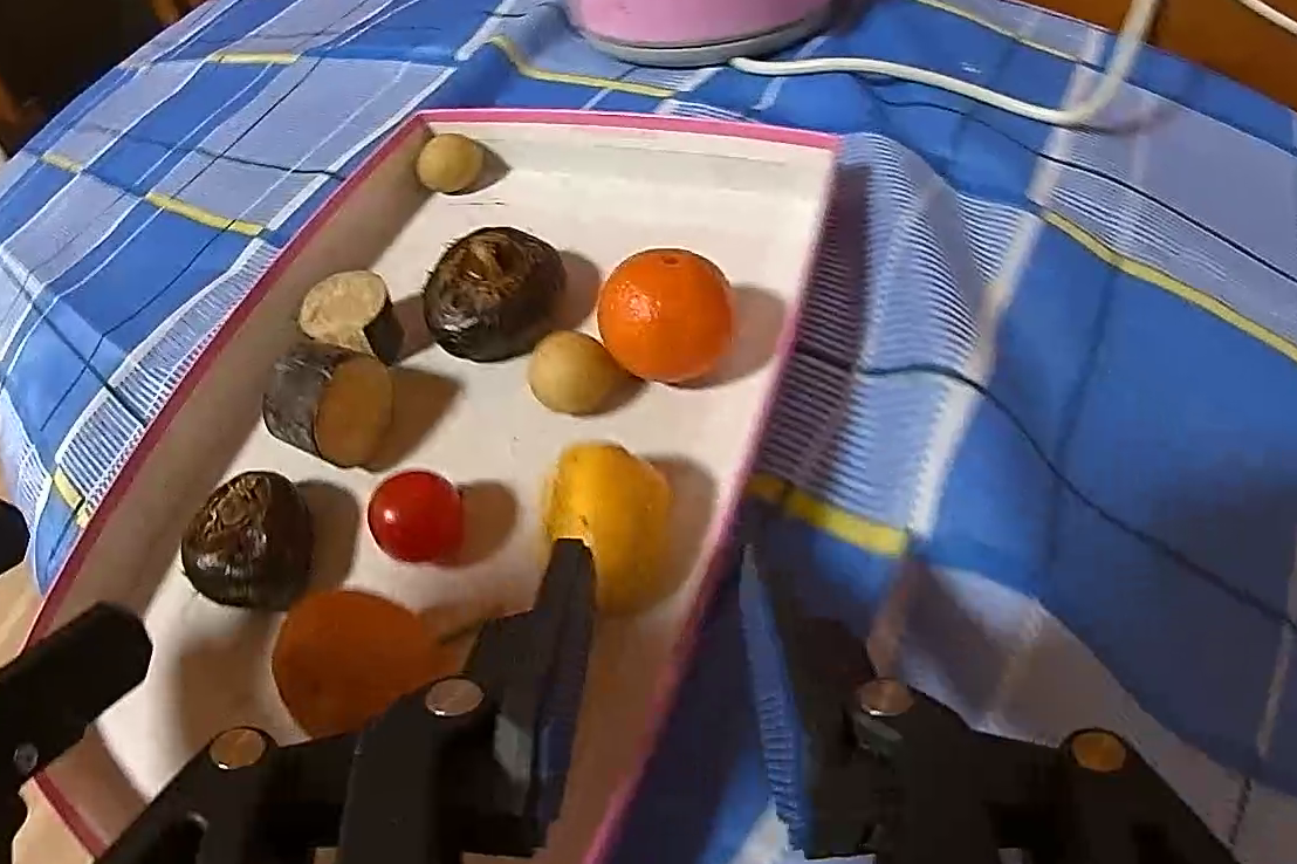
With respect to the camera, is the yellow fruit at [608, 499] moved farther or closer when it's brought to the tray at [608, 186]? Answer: farther
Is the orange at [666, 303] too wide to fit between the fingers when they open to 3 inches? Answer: no
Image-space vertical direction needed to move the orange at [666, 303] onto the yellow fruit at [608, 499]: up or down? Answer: down
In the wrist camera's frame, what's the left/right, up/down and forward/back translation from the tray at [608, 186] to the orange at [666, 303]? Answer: right: 0.9 inches, down: 2.2 inches, back: 3.5 inches
